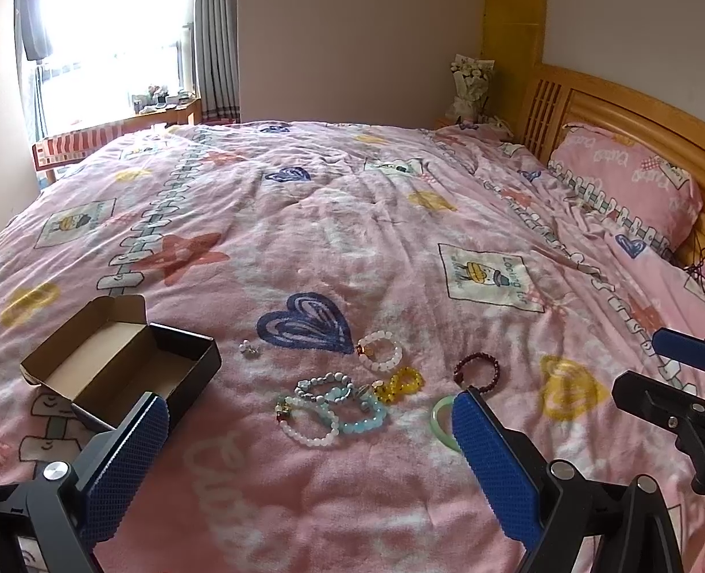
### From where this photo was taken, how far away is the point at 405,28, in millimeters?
1687

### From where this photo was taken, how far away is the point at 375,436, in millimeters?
347

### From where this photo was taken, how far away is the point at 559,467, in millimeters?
69

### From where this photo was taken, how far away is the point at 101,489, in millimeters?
58

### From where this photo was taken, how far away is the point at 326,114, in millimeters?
1934

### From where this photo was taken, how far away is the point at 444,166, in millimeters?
1083

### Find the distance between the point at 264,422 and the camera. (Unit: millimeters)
341

